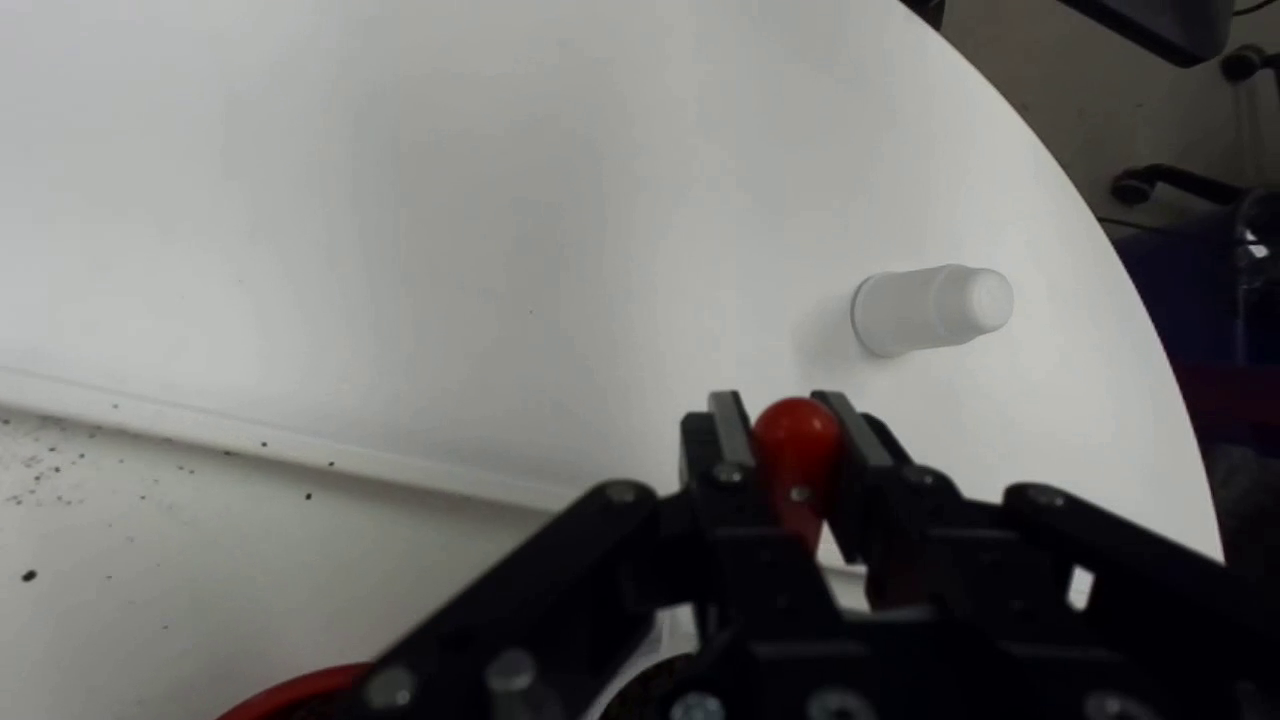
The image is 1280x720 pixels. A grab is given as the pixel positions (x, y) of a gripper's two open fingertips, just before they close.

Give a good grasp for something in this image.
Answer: [[921, 246], [944, 369]]

